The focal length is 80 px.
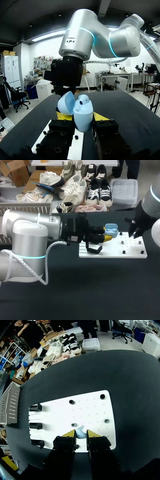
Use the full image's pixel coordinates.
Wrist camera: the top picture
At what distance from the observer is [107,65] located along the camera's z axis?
2.892 m

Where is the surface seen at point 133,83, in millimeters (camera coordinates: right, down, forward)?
(2424, 154, 2954)

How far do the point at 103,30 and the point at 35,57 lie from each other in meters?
3.896

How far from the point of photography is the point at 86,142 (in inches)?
7.36

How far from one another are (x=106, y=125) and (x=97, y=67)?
3016mm

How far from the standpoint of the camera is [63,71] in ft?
0.641

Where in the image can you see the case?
(82, 110)

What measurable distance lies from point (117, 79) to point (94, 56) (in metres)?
1.281

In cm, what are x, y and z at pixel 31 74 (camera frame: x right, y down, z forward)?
(-226.8, -27.2, 316.1)

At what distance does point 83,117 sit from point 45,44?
3.863m

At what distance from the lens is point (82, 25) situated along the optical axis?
185mm

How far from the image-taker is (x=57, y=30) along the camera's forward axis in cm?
250.1

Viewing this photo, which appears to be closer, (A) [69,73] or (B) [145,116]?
(A) [69,73]

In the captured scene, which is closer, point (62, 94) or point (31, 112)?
point (62, 94)

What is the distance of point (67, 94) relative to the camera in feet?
0.354

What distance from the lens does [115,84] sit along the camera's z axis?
2804 millimetres

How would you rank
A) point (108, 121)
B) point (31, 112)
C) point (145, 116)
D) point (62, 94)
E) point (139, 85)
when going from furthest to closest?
point (139, 85) → point (31, 112) → point (145, 116) → point (62, 94) → point (108, 121)

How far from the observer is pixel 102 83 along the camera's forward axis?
2822 mm
